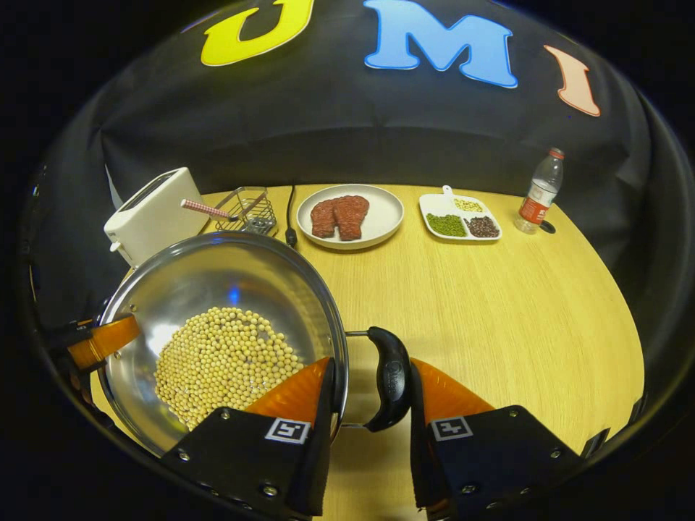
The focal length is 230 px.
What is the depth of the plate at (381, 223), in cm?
43.6
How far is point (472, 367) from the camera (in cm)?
24.1
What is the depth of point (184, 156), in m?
0.437
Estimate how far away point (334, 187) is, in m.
0.475
